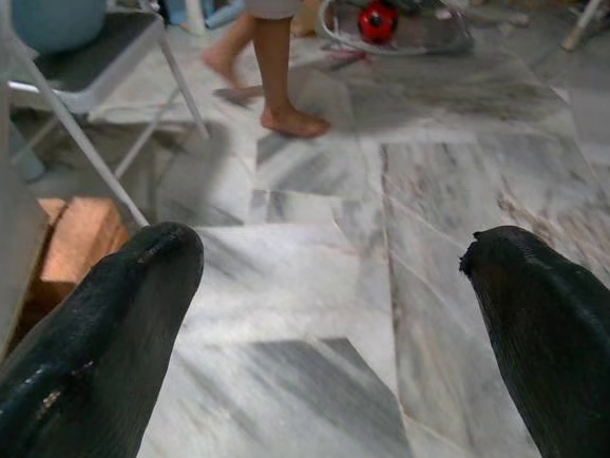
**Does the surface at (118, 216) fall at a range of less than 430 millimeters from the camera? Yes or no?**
No.

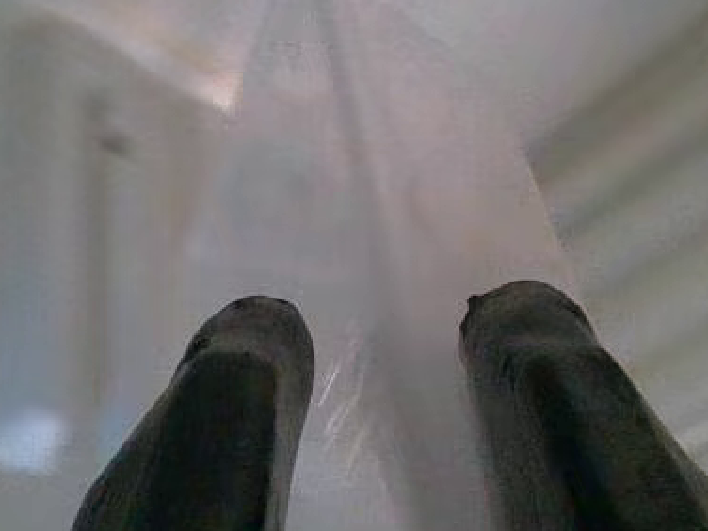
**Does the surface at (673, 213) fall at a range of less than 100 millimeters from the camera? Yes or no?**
No.

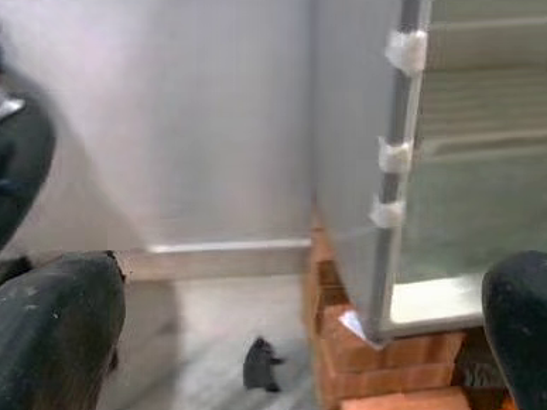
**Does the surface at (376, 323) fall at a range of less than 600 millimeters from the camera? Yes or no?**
No.

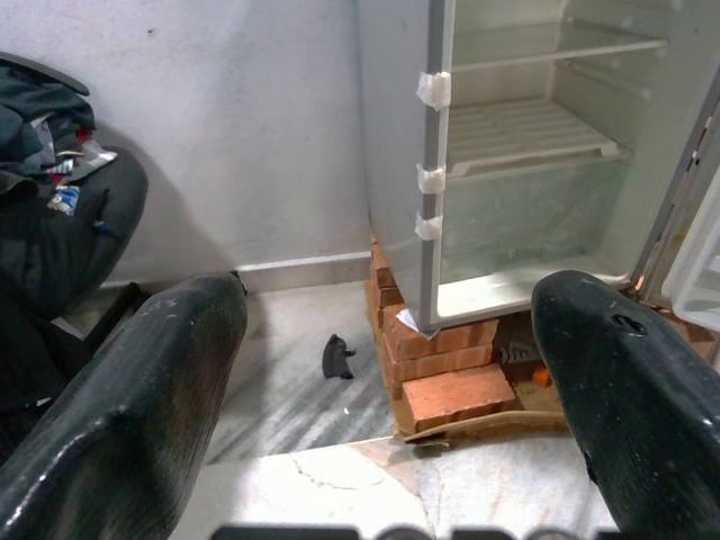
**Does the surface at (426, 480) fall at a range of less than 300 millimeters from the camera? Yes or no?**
No.

